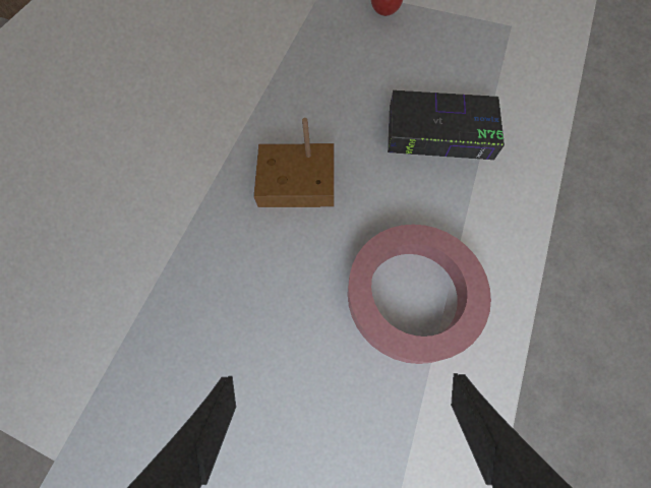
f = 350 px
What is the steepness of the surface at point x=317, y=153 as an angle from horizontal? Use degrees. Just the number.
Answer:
0
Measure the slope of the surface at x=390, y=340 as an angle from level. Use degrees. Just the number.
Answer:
0
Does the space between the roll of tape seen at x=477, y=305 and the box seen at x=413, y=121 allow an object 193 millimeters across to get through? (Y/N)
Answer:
N.
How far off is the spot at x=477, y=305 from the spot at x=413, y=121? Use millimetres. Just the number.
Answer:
185
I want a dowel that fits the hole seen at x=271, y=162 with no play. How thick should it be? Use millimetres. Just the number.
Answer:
8
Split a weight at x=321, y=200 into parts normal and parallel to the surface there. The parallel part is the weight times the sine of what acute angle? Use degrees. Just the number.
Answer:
88
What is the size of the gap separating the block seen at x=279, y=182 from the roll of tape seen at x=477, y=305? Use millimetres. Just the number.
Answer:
53
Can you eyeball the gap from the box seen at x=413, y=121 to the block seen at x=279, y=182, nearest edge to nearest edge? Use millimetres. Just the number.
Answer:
55
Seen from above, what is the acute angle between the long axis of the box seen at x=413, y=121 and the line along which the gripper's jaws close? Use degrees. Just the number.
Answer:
6
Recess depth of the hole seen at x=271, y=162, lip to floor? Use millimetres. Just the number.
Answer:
3
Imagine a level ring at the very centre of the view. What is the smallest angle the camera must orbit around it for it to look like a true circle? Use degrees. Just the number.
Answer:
23
